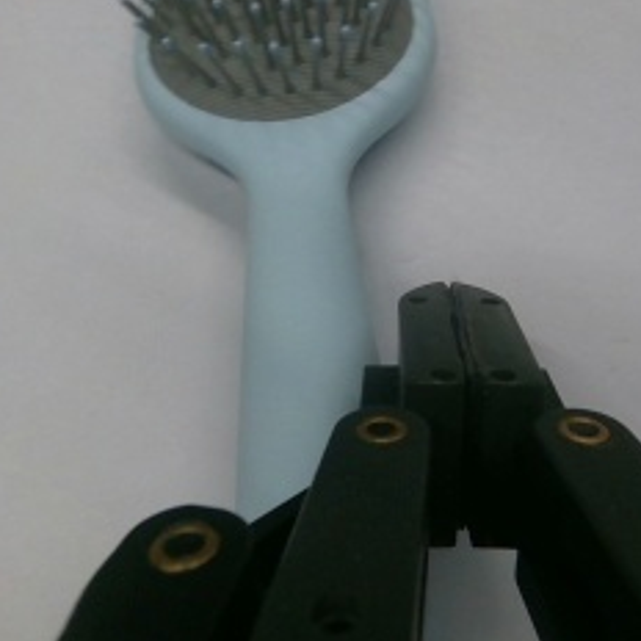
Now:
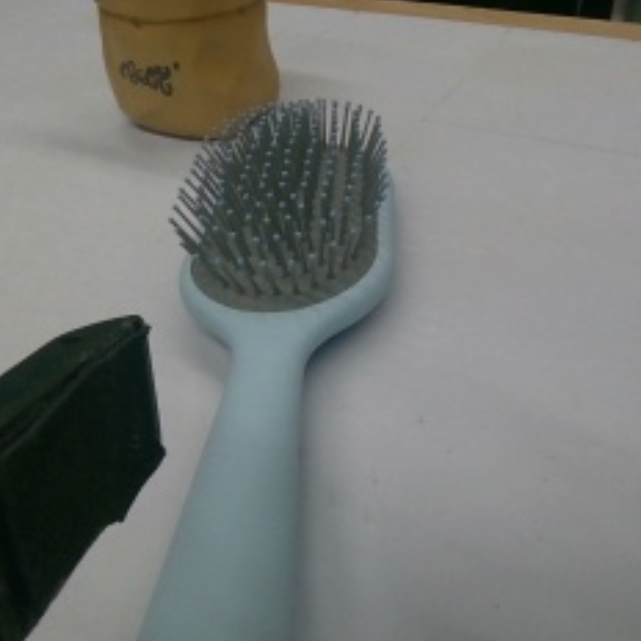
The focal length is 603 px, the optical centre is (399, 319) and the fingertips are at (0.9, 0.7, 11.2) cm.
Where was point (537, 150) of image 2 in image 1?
out of view
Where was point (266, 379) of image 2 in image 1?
[302, 217]
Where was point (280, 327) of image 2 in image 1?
[300, 141]
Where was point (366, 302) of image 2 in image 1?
[408, 95]
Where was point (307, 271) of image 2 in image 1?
[326, 53]
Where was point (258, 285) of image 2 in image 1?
[261, 81]
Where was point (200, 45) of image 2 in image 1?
out of view
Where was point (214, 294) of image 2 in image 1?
[195, 98]
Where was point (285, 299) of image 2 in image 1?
[301, 99]
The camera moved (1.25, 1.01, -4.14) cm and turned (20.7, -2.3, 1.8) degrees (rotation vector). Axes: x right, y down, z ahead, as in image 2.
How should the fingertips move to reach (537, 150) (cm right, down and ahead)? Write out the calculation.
In image 1: out of view, so can't triangulate
Depth by eye ~ 27.8 cm
Right of the camera = (x - centre x) * depth / focal length = (537 - 399) * 27.8 / 603 = 6.4 cm
Down from the camera = (y - centre y) * depth / focal length = (150 - 319) * 27.8 / 603 = -7.8 cm
From the fingertips = (right, down, depth) - fingertips = (6.4, -7.8, 27.8) - (0.9, 0.7, 11.2) = (5.5, -8.5, 16.6) cm
Between the fingers? no
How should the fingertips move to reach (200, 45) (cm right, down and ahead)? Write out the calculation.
In image 1: out of view, so can't triangulate
Depth by eye ~ 27.0 cm
Right of the camera ~ -9.0 cm
Down from the camera ~ -12.4 cm
From the fingertips = (right, down, depth) - fingertips = (-9.0, -12.4, 27.0) - (0.9, 0.7, 11.2) = (-9.9, -13.1, 15.8) cm
Between the fingers? no
